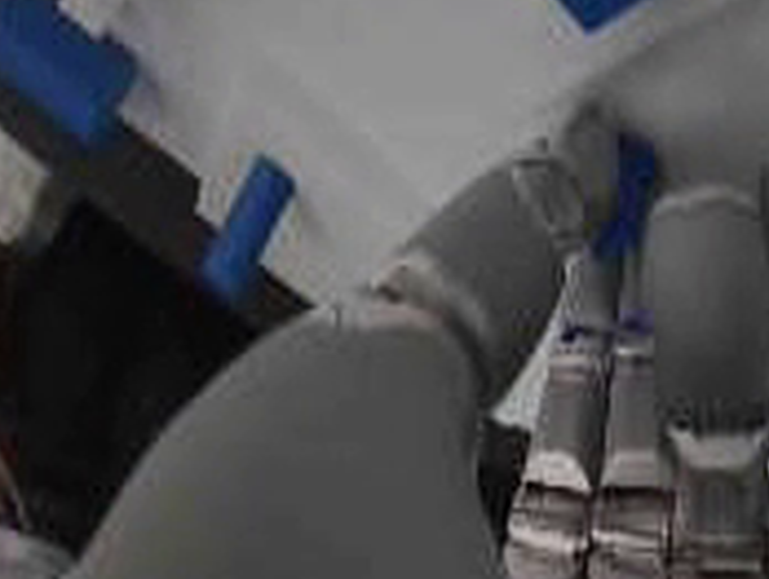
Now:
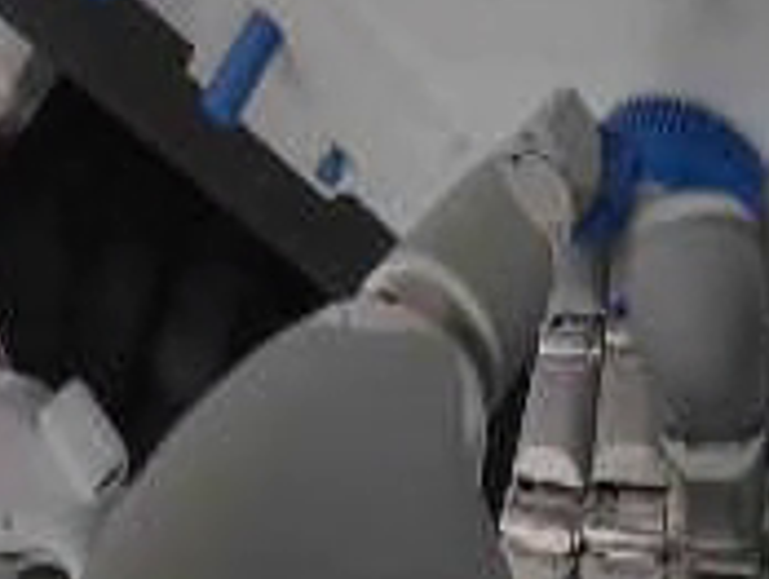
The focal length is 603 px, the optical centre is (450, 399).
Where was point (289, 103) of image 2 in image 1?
[310, 249]
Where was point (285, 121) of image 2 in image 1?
[307, 265]
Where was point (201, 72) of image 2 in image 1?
[211, 212]
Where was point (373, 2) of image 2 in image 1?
[401, 148]
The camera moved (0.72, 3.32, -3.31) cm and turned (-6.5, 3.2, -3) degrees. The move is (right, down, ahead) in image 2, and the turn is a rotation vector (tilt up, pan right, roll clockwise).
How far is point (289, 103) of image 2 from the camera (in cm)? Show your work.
Same point in image 1: (310, 249)
Lens distortion: too large to triangulate
Depth ≈ 27.6 cm
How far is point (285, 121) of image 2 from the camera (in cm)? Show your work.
Same point in image 1: (307, 265)
Lens distortion: too large to triangulate
Depth ≈ 29.7 cm
